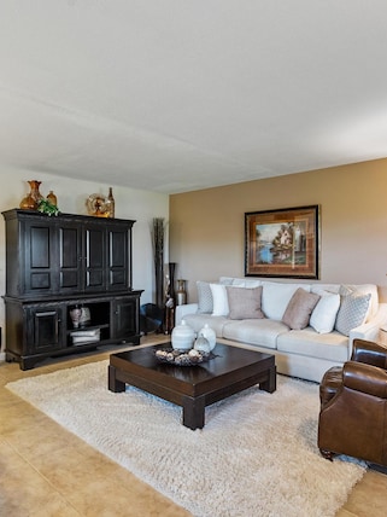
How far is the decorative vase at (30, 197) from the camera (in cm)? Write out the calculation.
Edges: (38, 180), (28, 209)
Real span ≈ 37.7 cm
Span in the image = √((38 − 28)² + (209 − 180)²) = 31 px
Focal length ≈ 370 px
Distance = focal length × real span / span in the image = 370 × 37.7 / 31 = 450.0 cm
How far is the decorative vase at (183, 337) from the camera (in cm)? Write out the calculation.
Edges: (183, 320), (183, 351)
Real span ≈ 28.3 cm
Span in the image = 351 − 320 = 31 px
Distance = focal length × real span / span in the image = 370 × 28.3 / 31 = 337.8 cm
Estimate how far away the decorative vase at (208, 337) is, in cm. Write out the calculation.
Edges: (200, 330), (215, 346)
Real span ≈ 20.5 cm
Span in the image = √((215 − 200)² + (346 − 330)²) = 22 px
Distance = focal length × real span / span in the image = 370 × 20.5 / 22 = 344.8 cm
